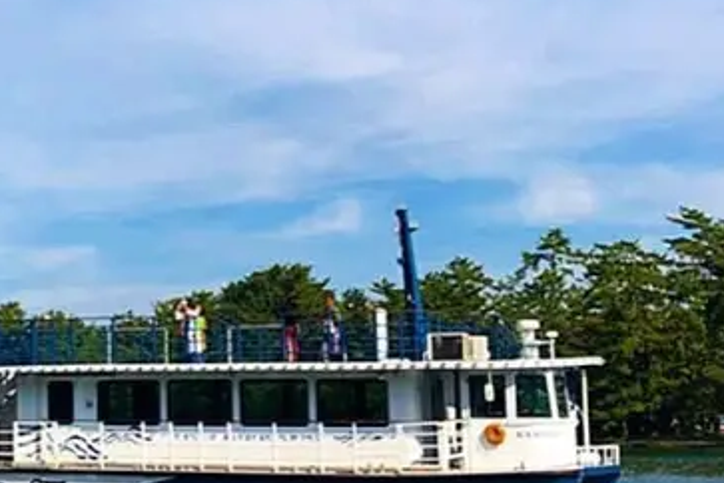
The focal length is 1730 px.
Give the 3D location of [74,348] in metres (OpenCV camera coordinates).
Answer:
(-7.12, 2.65, 42.63)

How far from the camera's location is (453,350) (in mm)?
37996

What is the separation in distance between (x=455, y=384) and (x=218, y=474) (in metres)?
5.77

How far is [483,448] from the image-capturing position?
37.2 m

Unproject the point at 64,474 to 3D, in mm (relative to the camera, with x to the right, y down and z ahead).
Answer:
(-7046, 5509, 40844)

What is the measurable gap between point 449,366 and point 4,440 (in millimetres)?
12164

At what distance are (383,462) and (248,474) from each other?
3094 millimetres

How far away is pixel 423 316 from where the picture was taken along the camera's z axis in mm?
39012

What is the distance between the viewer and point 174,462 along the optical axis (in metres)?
40.2

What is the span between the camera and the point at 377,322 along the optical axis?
3856 cm

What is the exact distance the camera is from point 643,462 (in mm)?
68844

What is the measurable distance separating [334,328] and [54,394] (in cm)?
773

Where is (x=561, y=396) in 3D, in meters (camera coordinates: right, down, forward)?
(4.31, 3.35, 37.78)

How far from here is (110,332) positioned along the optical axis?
42.1 m

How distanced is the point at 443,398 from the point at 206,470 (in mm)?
5693

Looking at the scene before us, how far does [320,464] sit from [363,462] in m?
1.07

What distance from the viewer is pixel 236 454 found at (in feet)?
130

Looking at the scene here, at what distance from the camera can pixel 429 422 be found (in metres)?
38.0
